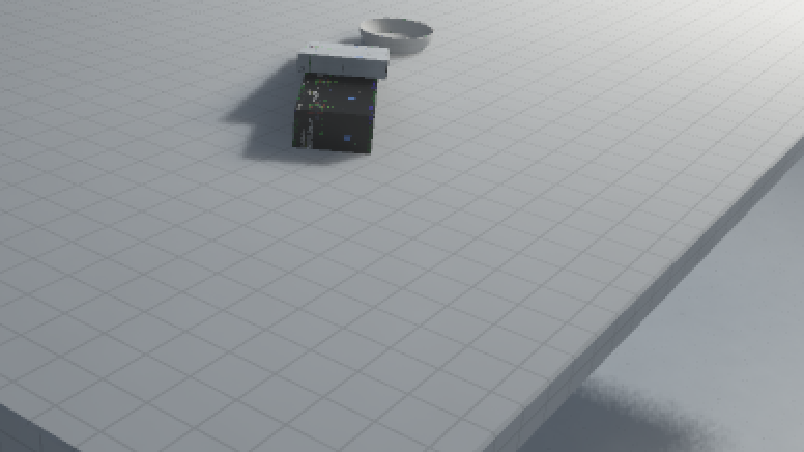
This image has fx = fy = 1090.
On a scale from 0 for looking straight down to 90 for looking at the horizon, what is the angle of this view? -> ~65 deg
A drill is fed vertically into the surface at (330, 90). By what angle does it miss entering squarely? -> ~0 deg
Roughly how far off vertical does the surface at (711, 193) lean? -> ~90 deg
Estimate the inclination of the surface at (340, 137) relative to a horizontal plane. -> ~90 deg
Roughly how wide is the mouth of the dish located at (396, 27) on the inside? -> ~3 inches
